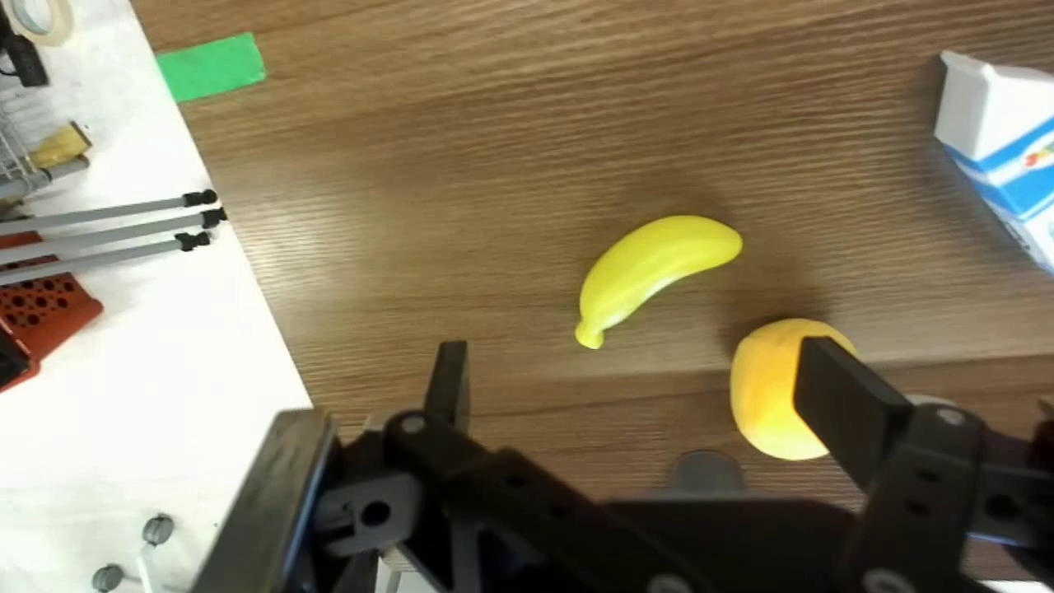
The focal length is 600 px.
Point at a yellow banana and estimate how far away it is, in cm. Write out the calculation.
Pixel: (678, 245)
Edge pixels: (580, 312), (716, 222)
Size in the image = sqrt((716 - 580)**2 + (312 - 222)**2) = 163 px
True size ~ 8.1 cm
Depth = focal length * true size / size in the image = 600 * 8.1 / 163 = 29.8 cm
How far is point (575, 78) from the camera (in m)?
0.292
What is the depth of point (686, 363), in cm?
35.3
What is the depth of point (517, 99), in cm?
30.2
